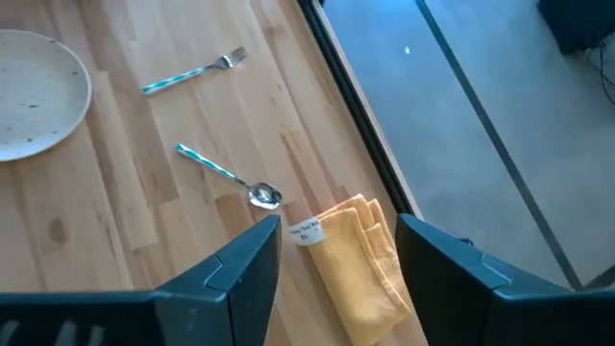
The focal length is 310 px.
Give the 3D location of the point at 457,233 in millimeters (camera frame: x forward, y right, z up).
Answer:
(1571, 725, -302)

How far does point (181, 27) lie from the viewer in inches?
21.29

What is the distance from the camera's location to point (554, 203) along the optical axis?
181.2 centimetres

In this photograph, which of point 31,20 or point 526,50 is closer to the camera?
point 31,20

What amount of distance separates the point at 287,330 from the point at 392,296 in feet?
0.518

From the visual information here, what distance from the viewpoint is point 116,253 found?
1.362 ft

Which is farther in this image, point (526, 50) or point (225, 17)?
point (526, 50)

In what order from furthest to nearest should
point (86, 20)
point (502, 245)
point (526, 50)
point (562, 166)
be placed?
point (526, 50), point (562, 166), point (502, 245), point (86, 20)

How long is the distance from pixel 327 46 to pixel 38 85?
465mm

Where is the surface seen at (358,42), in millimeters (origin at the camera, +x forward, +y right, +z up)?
(1774, 256, 740)

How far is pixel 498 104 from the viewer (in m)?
1.923

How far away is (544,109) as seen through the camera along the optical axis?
2018mm

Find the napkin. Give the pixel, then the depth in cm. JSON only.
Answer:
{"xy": [360, 254], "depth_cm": 47.5}

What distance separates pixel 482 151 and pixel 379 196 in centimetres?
150.8

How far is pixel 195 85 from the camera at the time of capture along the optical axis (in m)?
0.516

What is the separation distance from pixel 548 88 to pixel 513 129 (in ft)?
1.661

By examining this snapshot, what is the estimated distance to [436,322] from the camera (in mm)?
79

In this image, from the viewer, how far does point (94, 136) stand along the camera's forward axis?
17.76 inches
